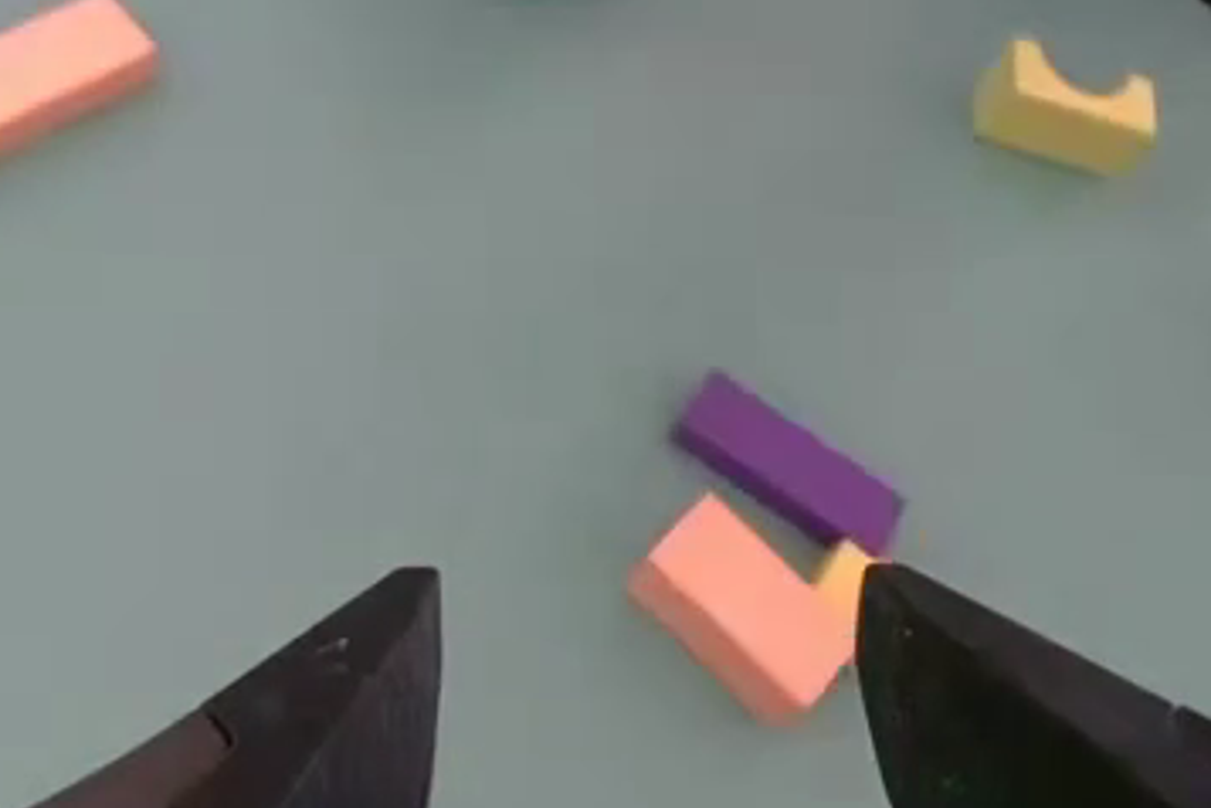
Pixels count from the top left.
For the slowest grab of the purple bar, should the gripper parked at the left or right edge of the picture be used?
A. left
B. right
A. left
Suppose a toy car drives from the purple bar straight to the photo's left side. Does it have to cross the middle of the photo?
A. no
B. yes
B. yes
